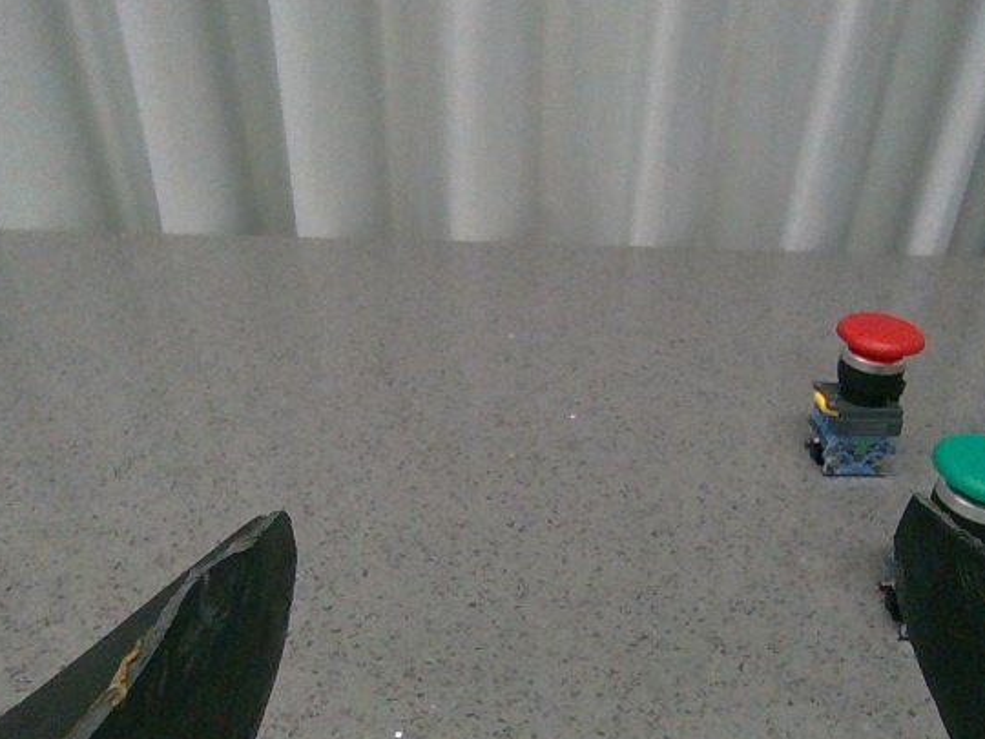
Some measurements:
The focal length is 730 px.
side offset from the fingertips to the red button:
Right 6.3 inches
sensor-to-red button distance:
13.1 inches
